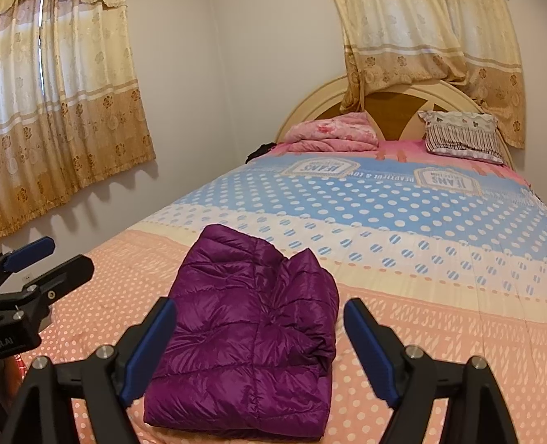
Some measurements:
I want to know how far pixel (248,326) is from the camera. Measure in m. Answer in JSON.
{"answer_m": 0.256}

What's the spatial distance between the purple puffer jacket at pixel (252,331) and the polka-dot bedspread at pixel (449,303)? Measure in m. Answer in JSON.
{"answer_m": 0.336}

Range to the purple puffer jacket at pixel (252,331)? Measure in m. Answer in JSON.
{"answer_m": 0.252}

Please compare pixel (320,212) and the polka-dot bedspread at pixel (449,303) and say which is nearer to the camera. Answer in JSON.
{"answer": "polka-dot bedspread at pixel (449,303)"}

